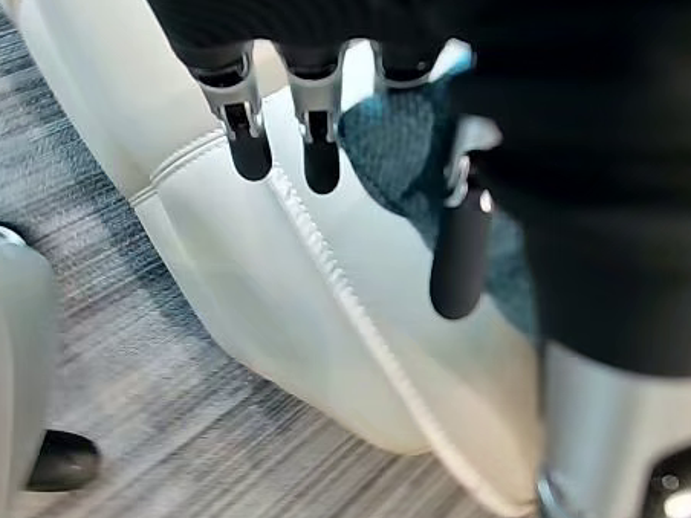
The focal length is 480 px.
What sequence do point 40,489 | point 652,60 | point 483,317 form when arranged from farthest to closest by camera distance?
point 40,489 > point 483,317 > point 652,60

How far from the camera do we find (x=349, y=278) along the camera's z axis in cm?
21.1

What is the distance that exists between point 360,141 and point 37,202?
1.750 ft

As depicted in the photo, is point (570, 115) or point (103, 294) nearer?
point (570, 115)

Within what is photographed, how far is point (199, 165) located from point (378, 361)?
0.152 meters

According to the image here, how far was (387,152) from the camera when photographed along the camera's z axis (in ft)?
0.435

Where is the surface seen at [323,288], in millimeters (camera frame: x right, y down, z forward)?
(-11, 15, 238)

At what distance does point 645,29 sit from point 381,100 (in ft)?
0.307

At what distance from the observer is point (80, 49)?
0.990ft

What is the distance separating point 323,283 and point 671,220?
0.196 metres

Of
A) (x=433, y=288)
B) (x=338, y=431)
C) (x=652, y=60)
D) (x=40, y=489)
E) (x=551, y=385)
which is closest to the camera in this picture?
(x=652, y=60)

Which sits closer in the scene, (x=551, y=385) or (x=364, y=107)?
(x=551, y=385)

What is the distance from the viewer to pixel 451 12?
0.182 ft

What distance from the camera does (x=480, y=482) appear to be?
0.216 meters

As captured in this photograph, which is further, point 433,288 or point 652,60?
point 433,288

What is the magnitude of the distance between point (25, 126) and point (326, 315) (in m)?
0.481

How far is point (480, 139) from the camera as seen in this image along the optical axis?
0.106 meters

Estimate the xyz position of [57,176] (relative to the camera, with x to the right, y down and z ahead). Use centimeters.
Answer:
(-31.5, -9.0, 56.0)

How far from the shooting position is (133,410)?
58.7 cm

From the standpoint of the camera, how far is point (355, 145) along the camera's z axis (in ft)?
0.459

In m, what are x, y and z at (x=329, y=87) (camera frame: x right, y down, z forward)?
(-0.004, -0.045, 0.126)

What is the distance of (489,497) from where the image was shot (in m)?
0.219
